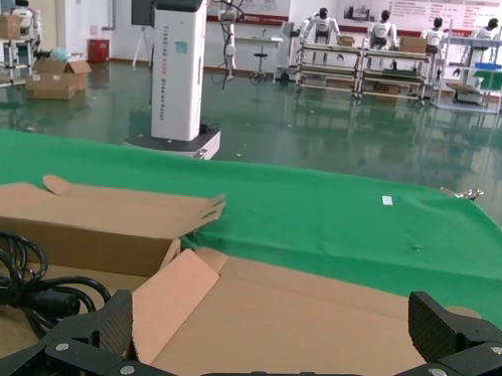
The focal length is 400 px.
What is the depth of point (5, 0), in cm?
528.6
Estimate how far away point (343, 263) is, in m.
0.50
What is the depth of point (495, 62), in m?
5.54
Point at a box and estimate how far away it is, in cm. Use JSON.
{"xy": [53, 79], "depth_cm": 477.3}
